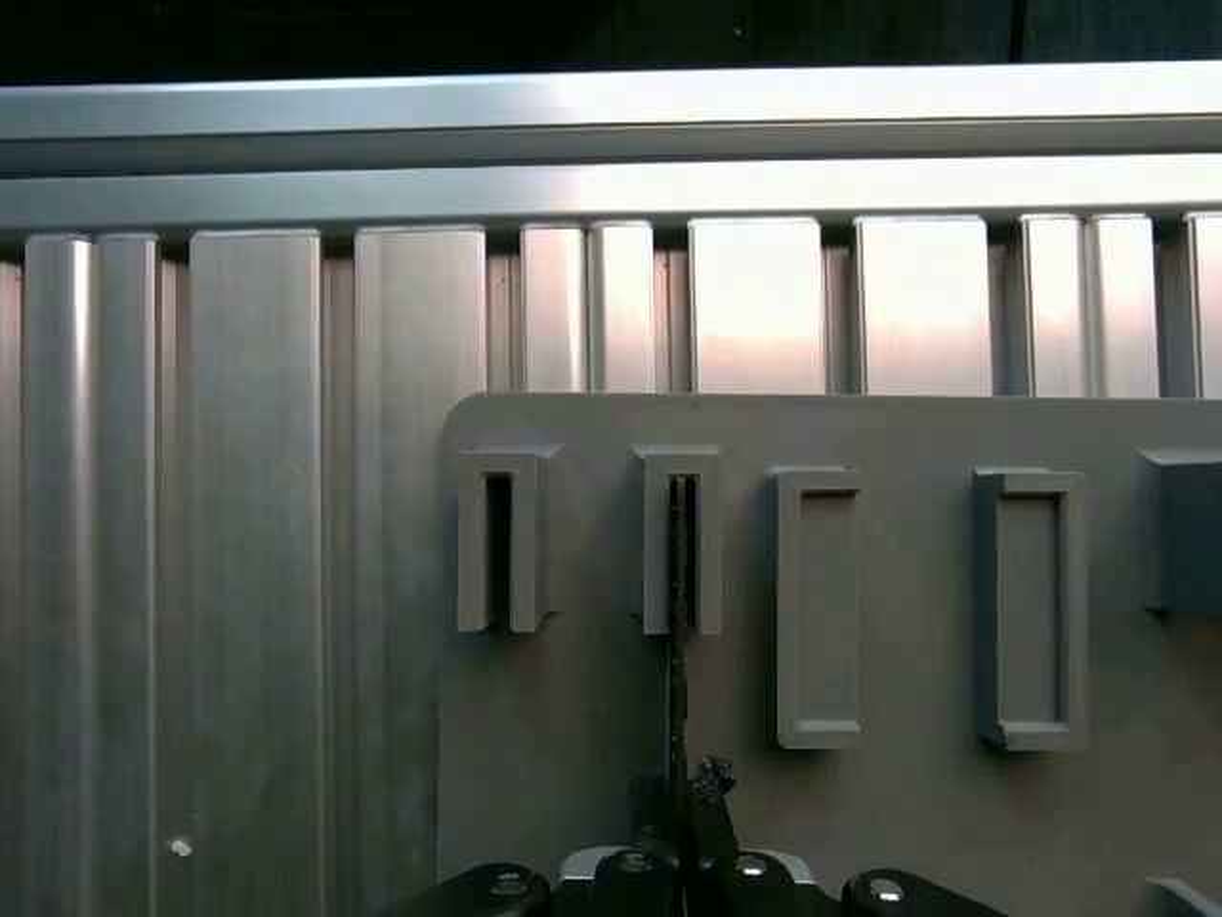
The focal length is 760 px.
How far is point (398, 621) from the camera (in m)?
0.17
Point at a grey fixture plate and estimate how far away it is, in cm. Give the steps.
Location: (1058, 830)
Edge pixels: (830, 883), (834, 398)
Apparent size = √((834 − 830)² + (883 − 398)²) = 485 px
Real size ≈ 10.9 cm
Distance = focal length × real size ÷ apparent size = 760 × 10.9 ÷ 485 = 17.1 cm
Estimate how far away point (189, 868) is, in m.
0.17
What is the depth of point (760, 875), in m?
0.12
